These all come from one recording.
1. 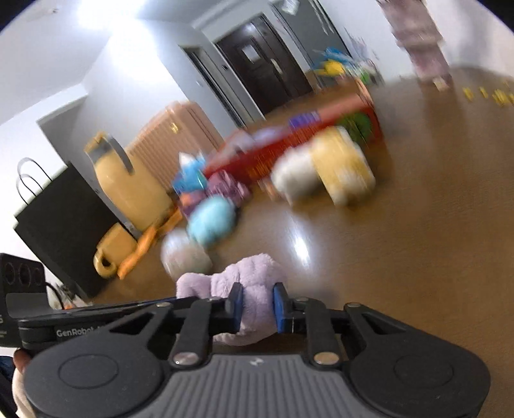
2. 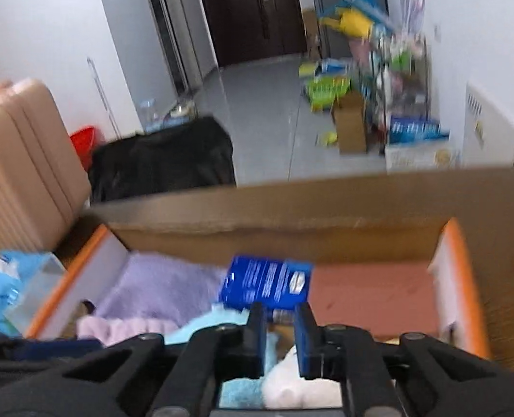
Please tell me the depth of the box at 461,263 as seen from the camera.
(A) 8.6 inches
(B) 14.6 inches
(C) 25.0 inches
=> A
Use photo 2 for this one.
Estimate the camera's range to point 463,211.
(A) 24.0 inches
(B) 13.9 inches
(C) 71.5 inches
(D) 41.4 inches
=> B
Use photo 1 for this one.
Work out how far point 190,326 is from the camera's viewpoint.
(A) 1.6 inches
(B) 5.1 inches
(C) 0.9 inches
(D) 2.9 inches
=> D
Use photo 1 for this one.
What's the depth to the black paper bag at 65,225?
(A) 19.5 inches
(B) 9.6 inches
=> A
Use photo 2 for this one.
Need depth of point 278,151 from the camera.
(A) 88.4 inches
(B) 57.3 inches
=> A
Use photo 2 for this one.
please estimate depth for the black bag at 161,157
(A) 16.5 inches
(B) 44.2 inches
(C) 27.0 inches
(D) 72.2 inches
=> B
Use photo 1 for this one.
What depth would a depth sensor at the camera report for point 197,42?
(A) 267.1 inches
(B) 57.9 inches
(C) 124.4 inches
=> C
